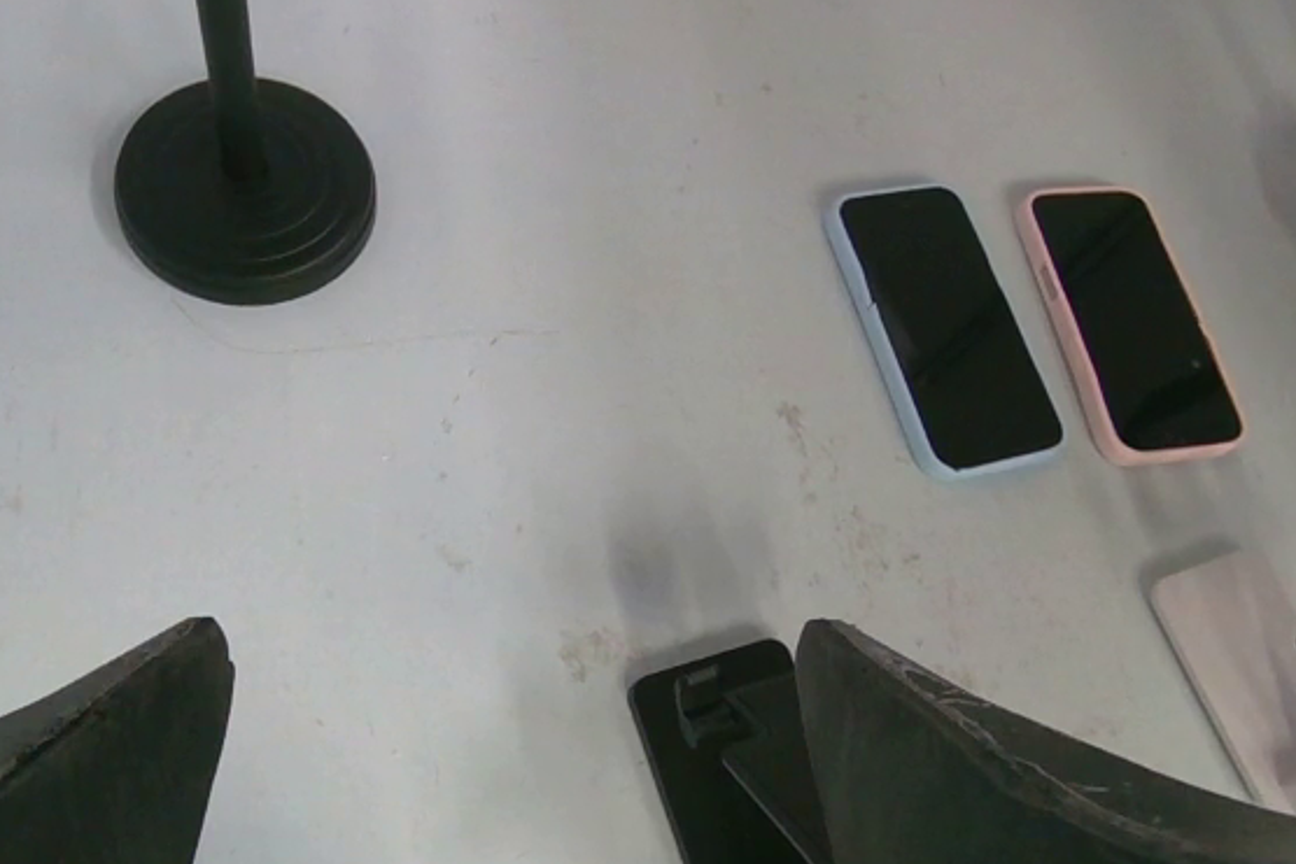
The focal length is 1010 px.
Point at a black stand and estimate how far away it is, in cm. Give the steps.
Location: (241, 171)
Endpoints: (119, 217), (304, 91)
Apparent span = sqrt((304 - 119)^2 + (217 - 91)^2) = 224 px
True span ≈ 10.3 cm
Distance = focal length * true span / apparent span = 1010 * 10.3 / 224 = 46.4 cm
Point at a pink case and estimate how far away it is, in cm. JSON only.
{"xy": [1120, 452], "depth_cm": 46.6}
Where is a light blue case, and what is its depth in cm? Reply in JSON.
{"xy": [935, 464], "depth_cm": 44.9}
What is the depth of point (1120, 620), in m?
0.45
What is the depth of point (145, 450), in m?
0.40
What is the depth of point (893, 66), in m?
0.54
